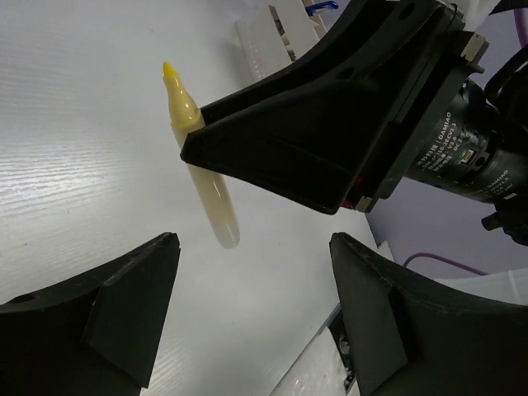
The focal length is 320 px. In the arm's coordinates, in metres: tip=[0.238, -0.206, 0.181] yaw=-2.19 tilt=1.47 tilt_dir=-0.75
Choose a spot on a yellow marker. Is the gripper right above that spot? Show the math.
Yellow marker: at (186, 115)
Spot straight below the gripper: (90, 296)
Offset right in the image ~ -0.041 m (measured parallel to the ground, though from here the point appears right of the landing spot)
Offset up in the image ~ 0.049 m
Image right, in the arm's axes = (cos(yaw), sin(yaw)) = (cos(-2.19), sin(-2.19)) = (-0.580, -0.814)
Image up, in the arm's axes = (-sin(yaw), cos(yaw)) = (0.814, -0.580)
Move = offset right * image right + offset up * image up = -0.041 * (-0.580, -0.814) + 0.049 * (0.814, -0.580) = (0.064, 0.005) m
Target = tip + move = (0.238, -0.206) + (0.064, 0.005) = (0.302, -0.201) m
Distance to move = sqrt(0.064**2 + 0.005**2) = 0.064 m
Lined up (within 0.02 m)? 0.064 >= 0.02, so no
